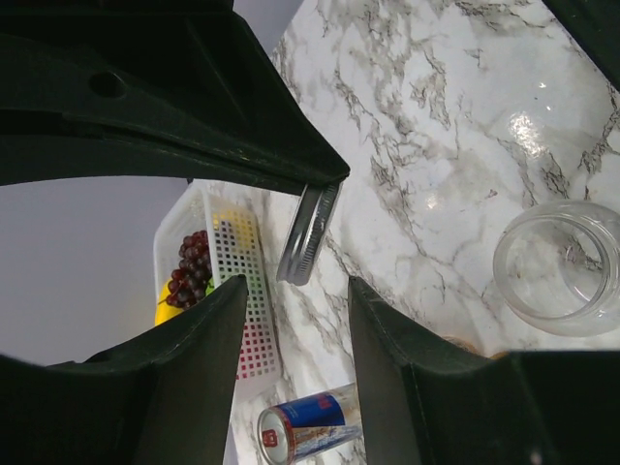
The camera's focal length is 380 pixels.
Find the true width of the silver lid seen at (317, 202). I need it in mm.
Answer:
12 mm
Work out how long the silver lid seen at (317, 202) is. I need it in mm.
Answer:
39 mm
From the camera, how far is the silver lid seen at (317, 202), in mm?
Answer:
138 mm
